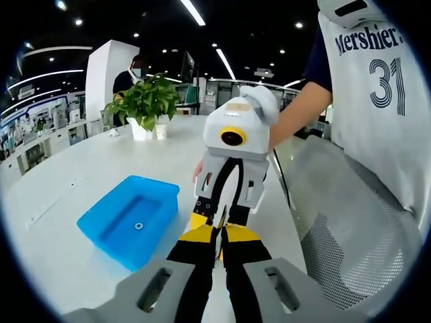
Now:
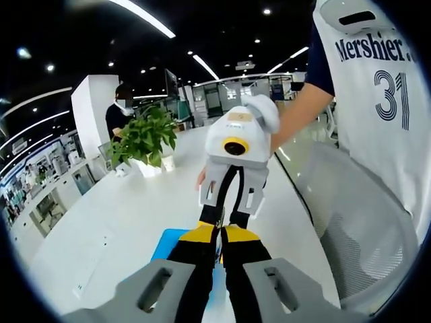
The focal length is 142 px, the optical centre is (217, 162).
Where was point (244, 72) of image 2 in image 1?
[262, 79]
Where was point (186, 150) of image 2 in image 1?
[183, 128]
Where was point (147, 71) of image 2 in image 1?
[168, 52]
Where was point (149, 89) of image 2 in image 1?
[165, 71]
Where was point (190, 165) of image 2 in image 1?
[181, 139]
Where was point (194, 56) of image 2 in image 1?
[217, 50]
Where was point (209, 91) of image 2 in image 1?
[222, 89]
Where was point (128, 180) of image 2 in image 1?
[119, 140]
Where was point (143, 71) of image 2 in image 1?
[164, 51]
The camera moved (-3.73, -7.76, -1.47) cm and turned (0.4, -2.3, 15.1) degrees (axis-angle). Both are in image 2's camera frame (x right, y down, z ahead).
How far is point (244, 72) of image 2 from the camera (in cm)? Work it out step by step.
Same point in image 1: (262, 79)
Lens distortion: too large to triangulate
Depth by eye ≈ 480.3 cm
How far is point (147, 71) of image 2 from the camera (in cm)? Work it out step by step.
Same point in image 1: (168, 52)
Lens distortion: too large to triangulate
Depth by eye ≈ 320.9 cm
